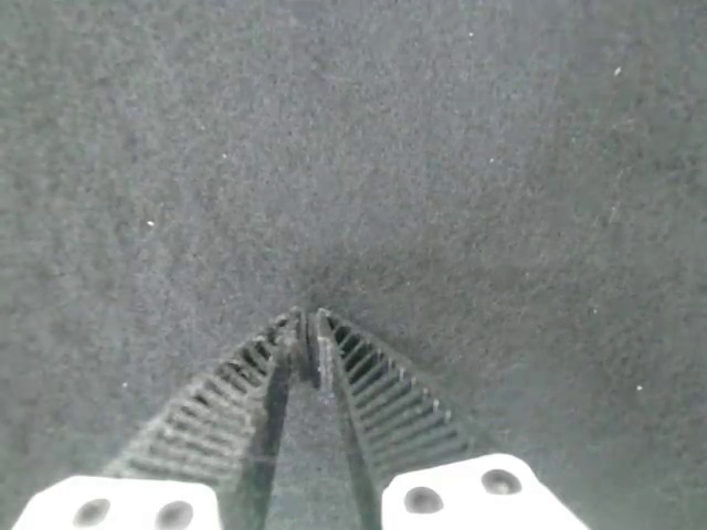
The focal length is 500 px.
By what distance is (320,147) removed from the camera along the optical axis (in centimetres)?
12.4

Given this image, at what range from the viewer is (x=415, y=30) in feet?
0.391

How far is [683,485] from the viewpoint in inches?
5.59

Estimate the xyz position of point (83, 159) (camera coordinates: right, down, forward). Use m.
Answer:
(-0.065, -0.024, 0.124)

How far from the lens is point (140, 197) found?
0.126 meters

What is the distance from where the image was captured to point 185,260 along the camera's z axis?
12.9cm

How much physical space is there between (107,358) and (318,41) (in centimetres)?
9.6

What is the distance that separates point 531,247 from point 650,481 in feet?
0.253

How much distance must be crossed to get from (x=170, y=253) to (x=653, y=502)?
151mm

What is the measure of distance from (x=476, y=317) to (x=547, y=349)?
0.021 meters

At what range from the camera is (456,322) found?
132 millimetres

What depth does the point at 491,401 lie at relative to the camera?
5.38 inches

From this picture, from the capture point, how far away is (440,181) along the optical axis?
12.6 centimetres

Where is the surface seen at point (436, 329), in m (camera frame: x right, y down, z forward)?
(0.024, 0.019, 0.133)

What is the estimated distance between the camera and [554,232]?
12.8cm

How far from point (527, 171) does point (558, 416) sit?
2.65 inches

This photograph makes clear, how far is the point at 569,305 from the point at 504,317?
0.68 inches

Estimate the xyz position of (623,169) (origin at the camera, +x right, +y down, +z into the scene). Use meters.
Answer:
(0.069, -0.022, 0.126)
